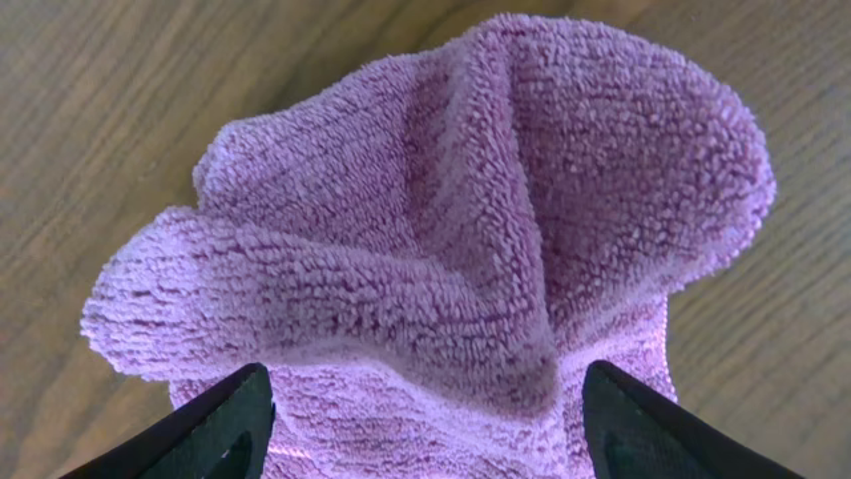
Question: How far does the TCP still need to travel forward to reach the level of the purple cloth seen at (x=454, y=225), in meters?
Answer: Close to 0.020 meters.

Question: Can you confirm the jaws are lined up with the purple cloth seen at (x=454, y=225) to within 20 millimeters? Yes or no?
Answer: no

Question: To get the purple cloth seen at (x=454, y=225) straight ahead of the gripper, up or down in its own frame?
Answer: It's up in the gripper's frame.

